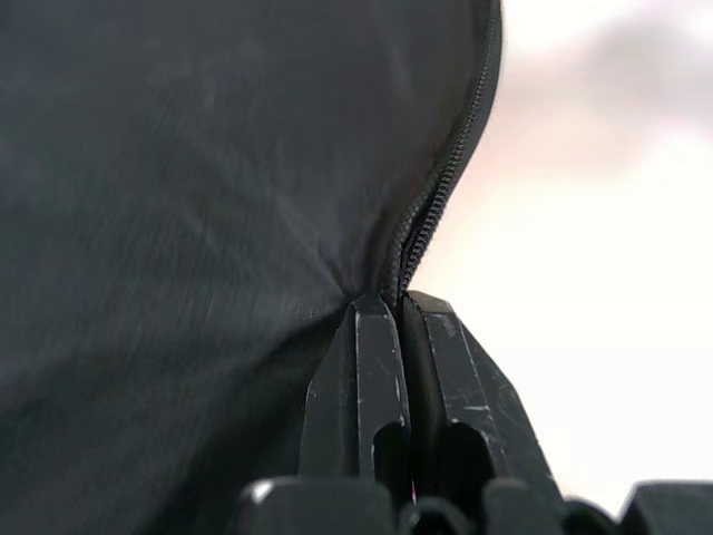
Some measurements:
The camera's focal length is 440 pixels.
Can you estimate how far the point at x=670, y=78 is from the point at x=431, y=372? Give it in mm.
261

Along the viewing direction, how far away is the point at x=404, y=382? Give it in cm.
6.7

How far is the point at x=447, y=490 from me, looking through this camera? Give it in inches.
2.5

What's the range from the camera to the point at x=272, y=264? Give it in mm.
107

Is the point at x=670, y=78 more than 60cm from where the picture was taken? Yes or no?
no

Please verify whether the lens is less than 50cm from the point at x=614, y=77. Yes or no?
yes

